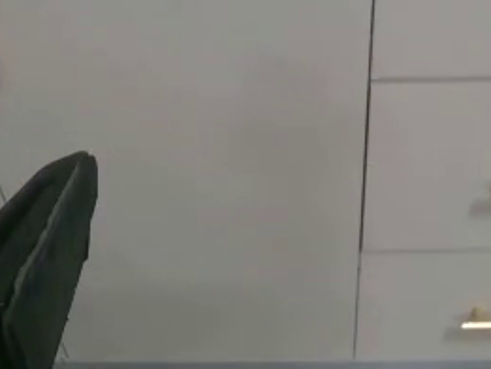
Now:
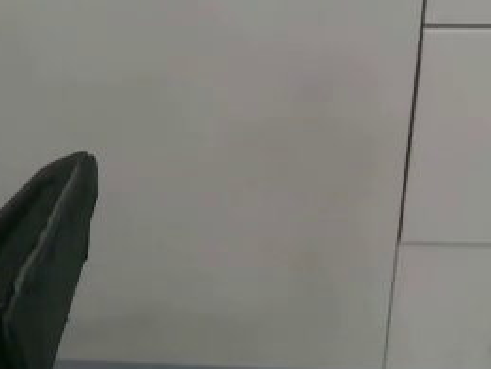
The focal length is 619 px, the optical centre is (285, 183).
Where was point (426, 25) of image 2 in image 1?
[372, 80]
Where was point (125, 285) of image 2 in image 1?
[131, 296]
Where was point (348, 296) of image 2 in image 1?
[321, 298]
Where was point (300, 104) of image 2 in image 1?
[274, 145]
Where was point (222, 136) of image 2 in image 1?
[212, 171]
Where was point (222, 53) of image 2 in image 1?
[211, 107]
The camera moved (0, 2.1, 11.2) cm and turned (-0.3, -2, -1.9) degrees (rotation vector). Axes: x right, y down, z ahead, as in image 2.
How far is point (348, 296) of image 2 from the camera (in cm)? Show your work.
Same point in image 1: (321, 298)
Lens distortion: small
Without the rotation = (321, 298) rotated by (0.3, 2, 1.9) degrees = (339, 296)
Shift in x = 339 − 348 = -9 px, too small to triangulate
Estimated depth ≈ 59.8 cm
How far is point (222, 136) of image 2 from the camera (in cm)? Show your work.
Same point in image 1: (212, 171)
Lens distortion: small
Without the rotation = (212, 171) rotated by (0.3, 2, 1.9) degrees = (234, 166)
Shift in y = 166 − 136 = 30 px
Pixels from centre = 166 − 183 = -17 px
Depth = (focal length × move down − pixels from centre × move ahead) / shift = (619 × 2.1 − (-17) × 11.2) / 30 = (1299.9 − (-190.4)) / 30 = 1490.3 / 30 = 49.7 cm
